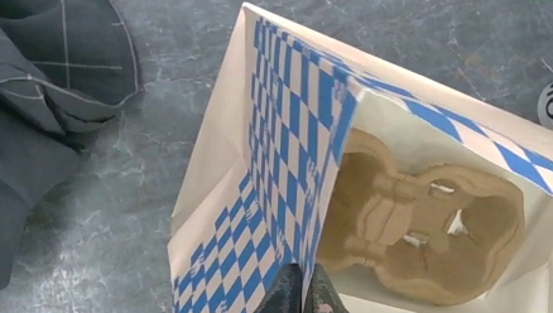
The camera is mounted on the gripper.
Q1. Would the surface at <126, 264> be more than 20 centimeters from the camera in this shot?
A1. yep

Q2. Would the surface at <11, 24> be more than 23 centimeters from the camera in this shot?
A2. yep

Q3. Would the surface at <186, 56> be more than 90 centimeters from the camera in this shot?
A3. nope

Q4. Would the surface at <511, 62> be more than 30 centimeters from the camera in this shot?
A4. yep

